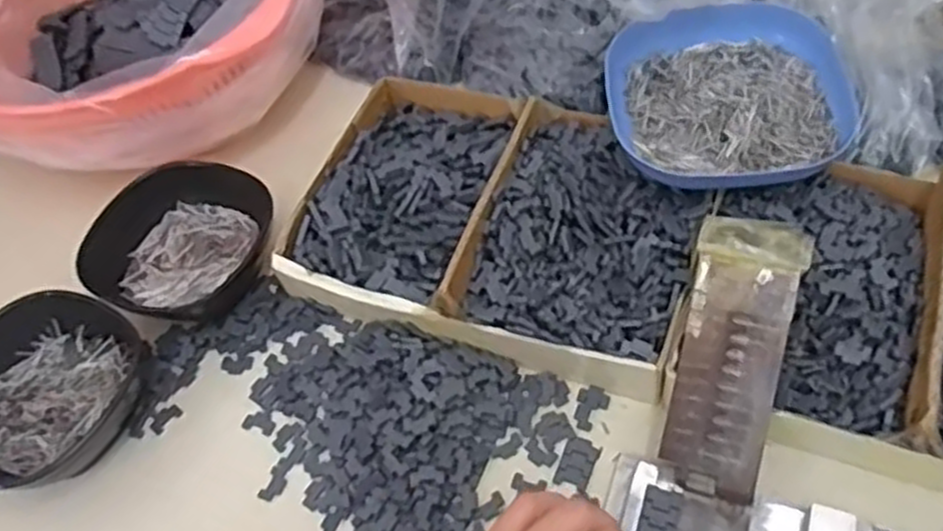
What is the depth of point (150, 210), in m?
0.48
